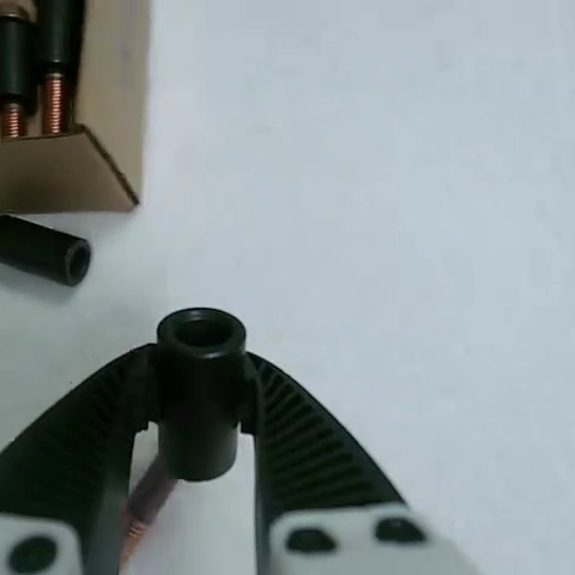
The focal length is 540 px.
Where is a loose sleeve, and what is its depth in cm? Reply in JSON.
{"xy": [40, 250], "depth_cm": 19.0}
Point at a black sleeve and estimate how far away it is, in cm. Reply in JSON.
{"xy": [203, 397], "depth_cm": 12.2}
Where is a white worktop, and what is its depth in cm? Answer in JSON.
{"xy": [398, 180], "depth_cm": 18.9}
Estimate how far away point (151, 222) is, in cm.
20.0
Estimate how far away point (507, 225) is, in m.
0.18
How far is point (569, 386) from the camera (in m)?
0.16
